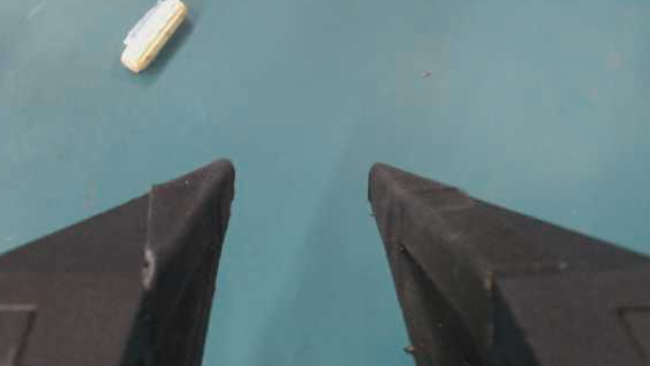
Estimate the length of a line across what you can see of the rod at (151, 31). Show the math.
Physical span: about 1.0 cm
Edge pixels: (138, 21), (165, 43)
Apparent span = sqrt((165 - 138)^2 + (43 - 21)^2) = 35 px
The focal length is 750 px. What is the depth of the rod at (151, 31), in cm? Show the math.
Distance = focal length * physical span / apparent span = 750 * 1.0 / 35 = 21.4 cm
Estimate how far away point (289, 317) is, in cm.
19.9
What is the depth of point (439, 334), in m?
0.113
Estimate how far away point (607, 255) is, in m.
0.085
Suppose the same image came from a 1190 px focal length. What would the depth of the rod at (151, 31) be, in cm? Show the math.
Distance = focal length * physical span / apparent span = 1190 * 1.0 / 35 = 34.0 cm
